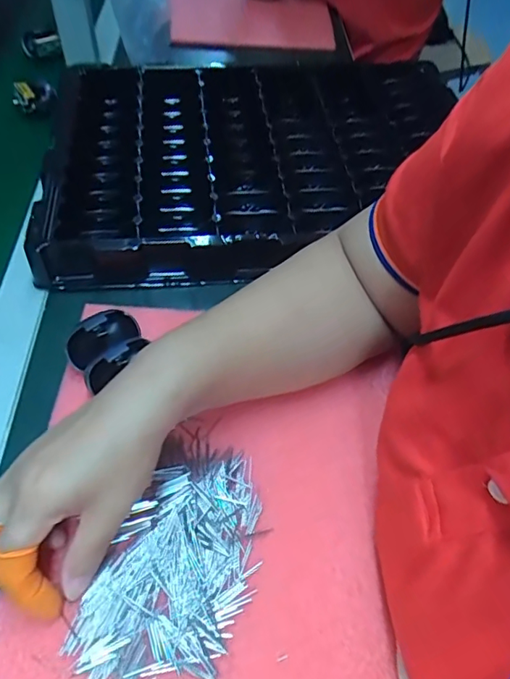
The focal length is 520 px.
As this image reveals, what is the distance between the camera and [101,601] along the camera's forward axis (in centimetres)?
30.1

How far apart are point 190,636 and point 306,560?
79 mm

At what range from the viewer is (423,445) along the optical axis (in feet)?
0.883

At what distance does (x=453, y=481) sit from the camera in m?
0.248

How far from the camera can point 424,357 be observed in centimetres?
28.3

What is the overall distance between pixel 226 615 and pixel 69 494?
4.50 inches

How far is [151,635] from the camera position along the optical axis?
0.292 meters

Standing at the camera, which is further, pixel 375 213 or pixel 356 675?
pixel 375 213

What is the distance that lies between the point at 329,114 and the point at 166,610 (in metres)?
0.546

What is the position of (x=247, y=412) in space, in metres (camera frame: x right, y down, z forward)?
(-0.006, 0.054, 0.384)

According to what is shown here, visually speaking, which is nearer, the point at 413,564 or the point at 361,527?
the point at 413,564

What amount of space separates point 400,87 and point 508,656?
24.94 inches

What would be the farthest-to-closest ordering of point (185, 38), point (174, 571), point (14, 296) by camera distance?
point (185, 38) > point (14, 296) > point (174, 571)

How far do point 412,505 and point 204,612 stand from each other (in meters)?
0.135

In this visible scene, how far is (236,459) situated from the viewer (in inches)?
14.21

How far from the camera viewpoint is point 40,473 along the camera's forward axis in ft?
0.890

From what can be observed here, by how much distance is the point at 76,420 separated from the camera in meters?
0.296

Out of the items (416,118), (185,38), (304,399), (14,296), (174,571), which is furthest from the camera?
(185,38)

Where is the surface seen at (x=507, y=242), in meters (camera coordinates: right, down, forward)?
(0.117, -0.045, 0.241)

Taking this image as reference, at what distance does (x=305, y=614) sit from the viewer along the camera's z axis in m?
0.302

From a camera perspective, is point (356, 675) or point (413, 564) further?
point (356, 675)

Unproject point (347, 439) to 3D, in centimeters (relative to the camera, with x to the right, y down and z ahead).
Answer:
(6.6, 7.2, 37.4)

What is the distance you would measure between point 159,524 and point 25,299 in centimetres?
24.0
